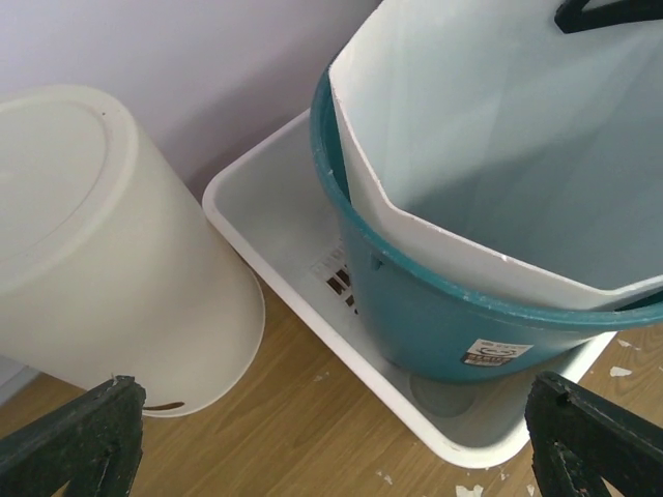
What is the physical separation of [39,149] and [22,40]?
12.0cm

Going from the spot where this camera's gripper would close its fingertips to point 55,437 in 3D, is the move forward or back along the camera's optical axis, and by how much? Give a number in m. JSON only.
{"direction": "back", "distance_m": 0.029}

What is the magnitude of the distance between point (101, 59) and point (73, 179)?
0.181m

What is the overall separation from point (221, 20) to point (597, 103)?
373mm

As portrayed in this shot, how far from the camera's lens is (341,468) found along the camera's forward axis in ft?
1.361

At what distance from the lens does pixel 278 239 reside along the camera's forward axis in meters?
0.505

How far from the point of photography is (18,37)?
322mm

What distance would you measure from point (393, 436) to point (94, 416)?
400 millimetres

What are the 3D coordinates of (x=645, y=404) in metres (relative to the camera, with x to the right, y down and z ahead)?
(0.325, 0.156, 0.413)

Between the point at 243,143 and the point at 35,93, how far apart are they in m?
0.282

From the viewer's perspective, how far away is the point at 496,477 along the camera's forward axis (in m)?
0.395

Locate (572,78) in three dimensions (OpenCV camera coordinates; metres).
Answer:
(0.180, -0.130, 0.299)

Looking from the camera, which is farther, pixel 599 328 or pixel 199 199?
pixel 199 199

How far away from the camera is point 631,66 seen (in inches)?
10.68

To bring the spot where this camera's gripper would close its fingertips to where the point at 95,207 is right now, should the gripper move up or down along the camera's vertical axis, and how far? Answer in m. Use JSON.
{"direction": "up", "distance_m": 0.062}

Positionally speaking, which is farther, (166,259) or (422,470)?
(422,470)

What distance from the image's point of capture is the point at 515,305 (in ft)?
0.552

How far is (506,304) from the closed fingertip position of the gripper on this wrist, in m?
0.104

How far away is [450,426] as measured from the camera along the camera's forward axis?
15.63 inches

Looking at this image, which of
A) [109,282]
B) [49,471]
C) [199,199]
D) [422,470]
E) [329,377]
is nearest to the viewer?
[49,471]

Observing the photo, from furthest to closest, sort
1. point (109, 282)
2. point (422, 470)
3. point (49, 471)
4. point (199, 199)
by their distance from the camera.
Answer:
point (199, 199) → point (422, 470) → point (109, 282) → point (49, 471)

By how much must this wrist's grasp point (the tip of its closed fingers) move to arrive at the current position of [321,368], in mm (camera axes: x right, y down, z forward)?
(-10, 99, 373)

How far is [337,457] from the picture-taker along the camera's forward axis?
42.0 cm

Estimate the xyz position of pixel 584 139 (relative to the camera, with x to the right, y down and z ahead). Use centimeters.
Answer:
(20.0, -8.9, 31.6)

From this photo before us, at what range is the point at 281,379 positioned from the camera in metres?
0.467

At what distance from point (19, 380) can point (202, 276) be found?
1.114 feet

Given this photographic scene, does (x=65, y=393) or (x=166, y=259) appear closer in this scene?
(x=166, y=259)
